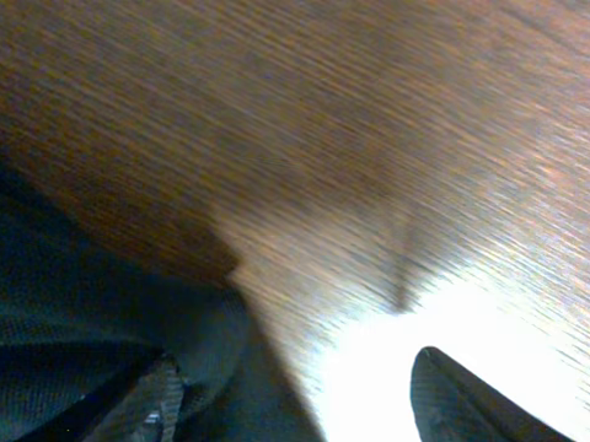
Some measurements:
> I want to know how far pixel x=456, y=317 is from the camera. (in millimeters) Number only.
107
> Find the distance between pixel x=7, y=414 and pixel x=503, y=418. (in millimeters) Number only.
123
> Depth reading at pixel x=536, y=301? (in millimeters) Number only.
104
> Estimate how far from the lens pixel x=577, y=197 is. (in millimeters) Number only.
96
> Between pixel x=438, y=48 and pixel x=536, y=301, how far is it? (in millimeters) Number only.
69
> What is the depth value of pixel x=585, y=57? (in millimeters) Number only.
88
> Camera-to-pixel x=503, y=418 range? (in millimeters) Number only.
60
